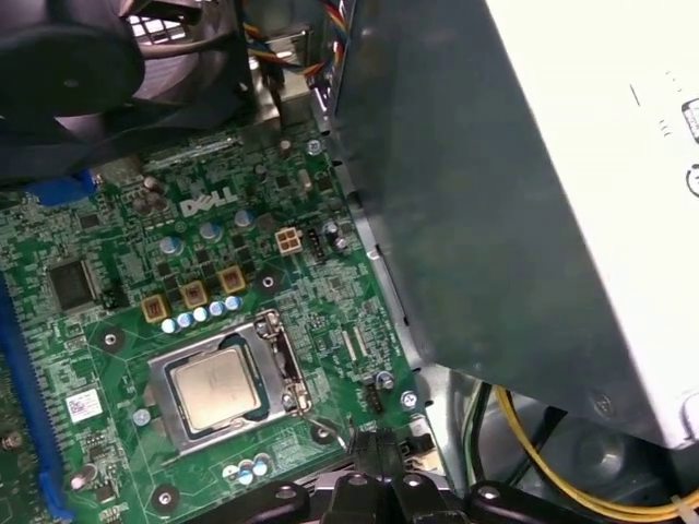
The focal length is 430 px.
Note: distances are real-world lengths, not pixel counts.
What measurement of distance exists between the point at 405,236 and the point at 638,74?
0.103m

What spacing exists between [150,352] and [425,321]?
12.6 cm

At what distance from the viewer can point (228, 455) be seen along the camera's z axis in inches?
7.71

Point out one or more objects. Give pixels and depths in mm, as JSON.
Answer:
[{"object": "motherboard", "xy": [121, 274], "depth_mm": 199}, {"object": "power supply", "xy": [524, 218], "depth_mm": 89}, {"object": "cpu", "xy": [220, 389], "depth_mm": 193}]

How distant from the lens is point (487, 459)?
0.219 m

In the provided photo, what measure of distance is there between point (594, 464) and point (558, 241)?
0.670 feet

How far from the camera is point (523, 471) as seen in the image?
0.218 m

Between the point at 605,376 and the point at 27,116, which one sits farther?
the point at 27,116

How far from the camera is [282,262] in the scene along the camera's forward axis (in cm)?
20.9

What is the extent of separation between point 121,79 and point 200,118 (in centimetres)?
4.0

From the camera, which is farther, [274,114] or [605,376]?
[274,114]

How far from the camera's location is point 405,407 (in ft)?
0.681

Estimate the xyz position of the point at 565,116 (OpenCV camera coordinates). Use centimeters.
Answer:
(3.9, -2.7, 7.7)

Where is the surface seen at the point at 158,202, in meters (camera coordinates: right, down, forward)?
(-0.088, -0.030, 0.198)

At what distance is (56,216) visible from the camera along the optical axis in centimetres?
19.8

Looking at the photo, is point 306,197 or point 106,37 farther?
point 306,197

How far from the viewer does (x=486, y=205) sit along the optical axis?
103mm

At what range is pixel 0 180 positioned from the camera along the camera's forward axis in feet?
0.458
